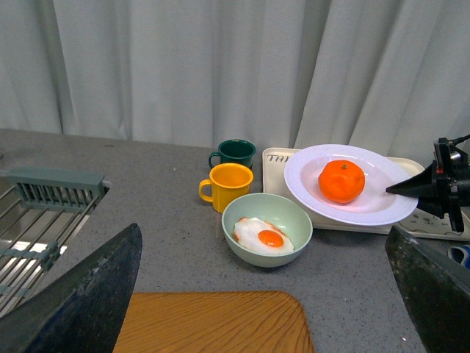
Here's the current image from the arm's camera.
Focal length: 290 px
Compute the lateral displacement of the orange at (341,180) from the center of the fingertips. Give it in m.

Right: 0.161 m

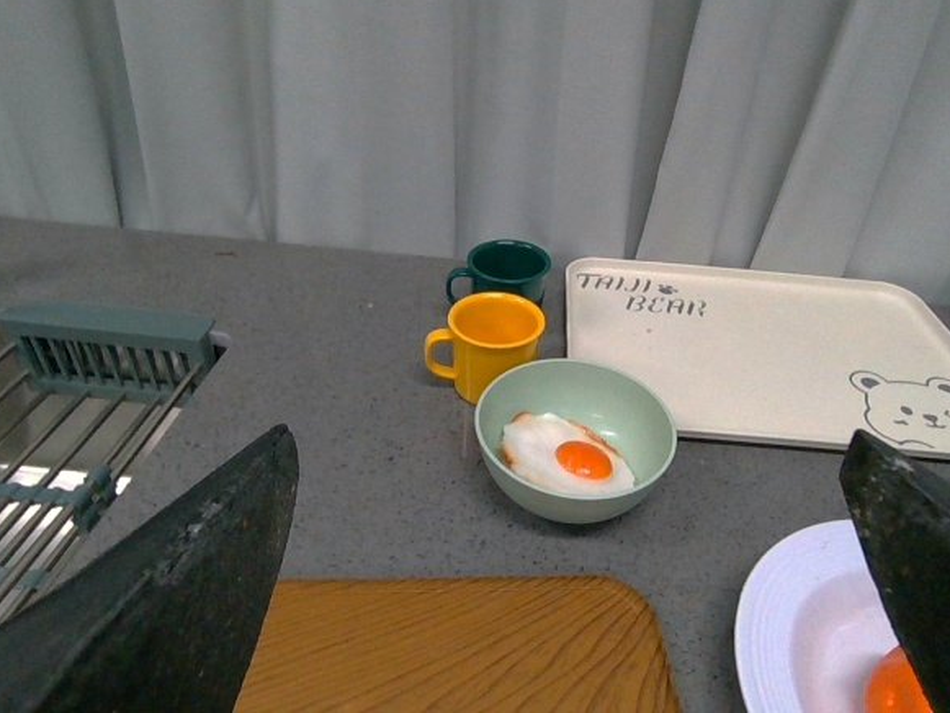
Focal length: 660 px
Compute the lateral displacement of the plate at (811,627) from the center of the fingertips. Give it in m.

Right: 0.164 m

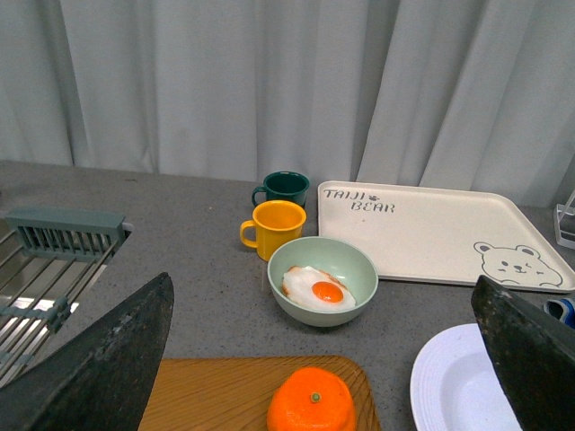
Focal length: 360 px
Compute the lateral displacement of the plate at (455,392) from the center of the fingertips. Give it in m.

Right: 0.164 m

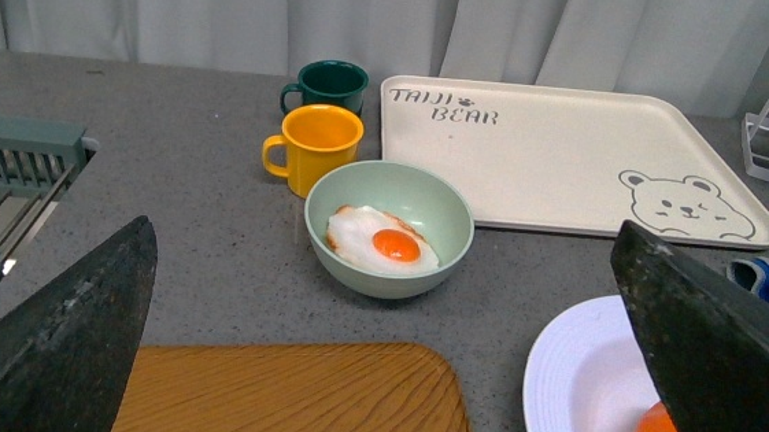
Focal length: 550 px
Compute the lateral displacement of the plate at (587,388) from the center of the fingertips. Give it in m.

Right: 0.164 m

